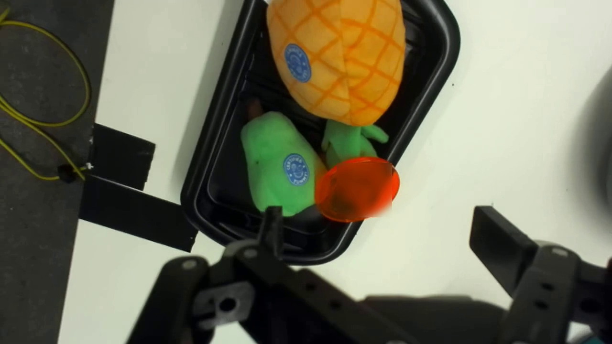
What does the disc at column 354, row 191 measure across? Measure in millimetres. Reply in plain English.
In reality, the disc at column 354, row 191 is 70 millimetres wide.

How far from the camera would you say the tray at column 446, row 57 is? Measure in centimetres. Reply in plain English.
Measured from the camera, the tray at column 446, row 57 is 25.2 centimetres away.

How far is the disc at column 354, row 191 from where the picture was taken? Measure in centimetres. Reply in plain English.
Relative to the camera, the disc at column 354, row 191 sits at a depth of 26.7 centimetres.

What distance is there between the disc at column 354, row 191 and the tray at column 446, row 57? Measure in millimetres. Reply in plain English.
The Euclidean distance from the disc at column 354, row 191 to the tray at column 446, row 57 measures 117 millimetres.

